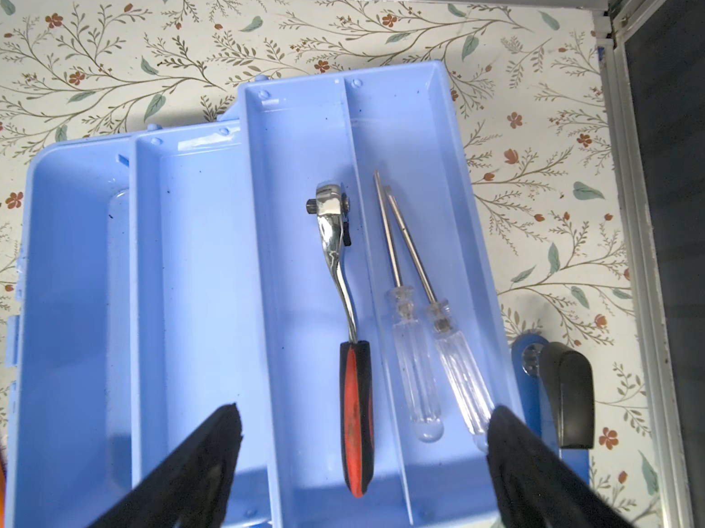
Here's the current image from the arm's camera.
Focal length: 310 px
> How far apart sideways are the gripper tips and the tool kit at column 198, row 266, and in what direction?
About 4.4 in left, I think.
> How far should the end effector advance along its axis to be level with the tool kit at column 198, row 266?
4.9 in forward.
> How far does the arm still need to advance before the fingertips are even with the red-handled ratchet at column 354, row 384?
Approx. 1.6 in.
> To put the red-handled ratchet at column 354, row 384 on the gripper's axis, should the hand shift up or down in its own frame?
Move down.
